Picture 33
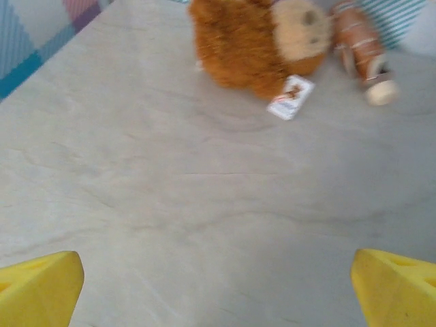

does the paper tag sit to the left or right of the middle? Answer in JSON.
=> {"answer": "right"}
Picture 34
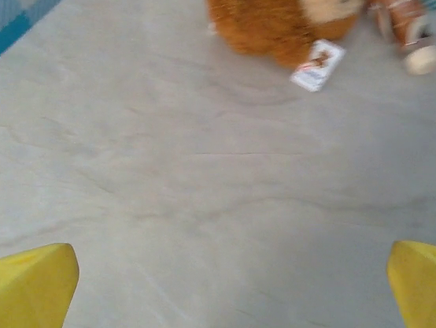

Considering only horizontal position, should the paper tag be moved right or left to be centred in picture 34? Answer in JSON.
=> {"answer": "left"}
